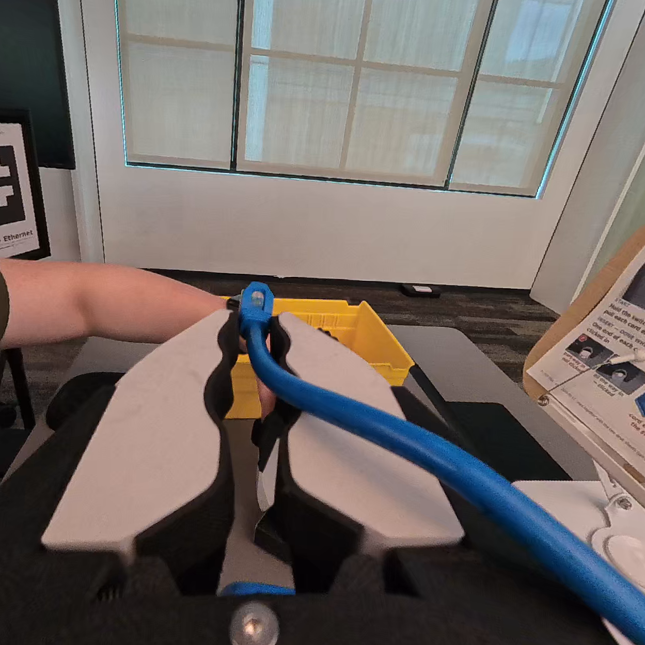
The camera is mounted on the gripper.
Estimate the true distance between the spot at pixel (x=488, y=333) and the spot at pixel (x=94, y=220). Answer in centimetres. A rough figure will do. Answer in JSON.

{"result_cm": 265}

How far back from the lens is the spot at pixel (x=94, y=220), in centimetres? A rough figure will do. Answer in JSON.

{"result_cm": 250}

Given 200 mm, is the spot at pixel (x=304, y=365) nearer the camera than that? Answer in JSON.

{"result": true}

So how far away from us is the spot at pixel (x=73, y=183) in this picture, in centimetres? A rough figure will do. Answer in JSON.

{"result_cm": 219}

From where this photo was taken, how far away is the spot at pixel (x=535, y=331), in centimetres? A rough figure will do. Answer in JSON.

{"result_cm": 302}

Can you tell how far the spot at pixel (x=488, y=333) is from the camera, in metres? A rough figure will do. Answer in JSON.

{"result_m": 2.89}

